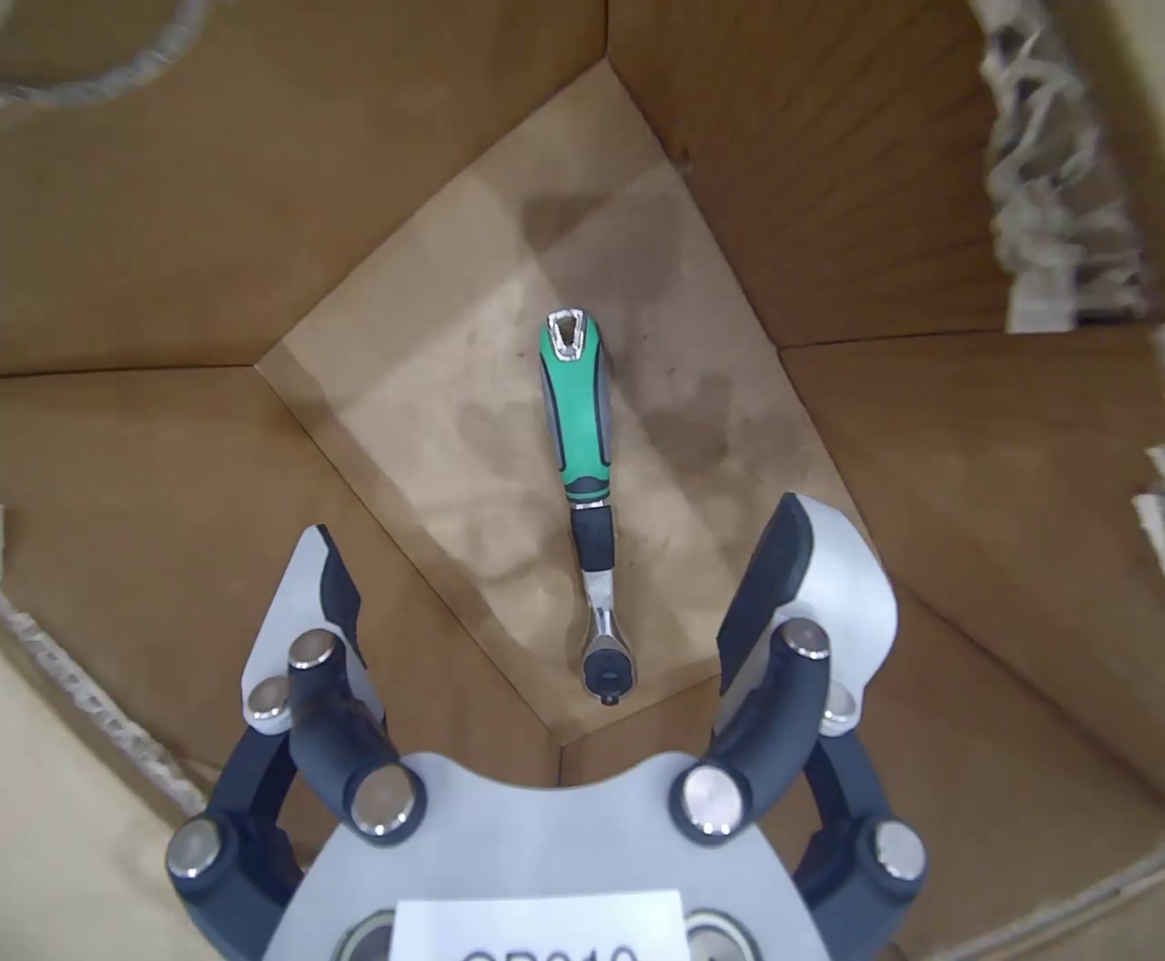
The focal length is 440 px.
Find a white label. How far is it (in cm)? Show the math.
Position in the image: (641, 925)
Opposite edges: (393, 925), (683, 925)
Span in pixels = 683 − 393 = 290 px
True span ≈ 3.2 cm
Depth = focal length × true span ÷ span in pixels = 440 × 3.2 ÷ 290 = 4.9 cm
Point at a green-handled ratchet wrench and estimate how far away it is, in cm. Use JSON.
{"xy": [576, 391], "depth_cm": 19.5}
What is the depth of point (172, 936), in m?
0.11
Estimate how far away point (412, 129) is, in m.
0.15
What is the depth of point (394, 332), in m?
0.22
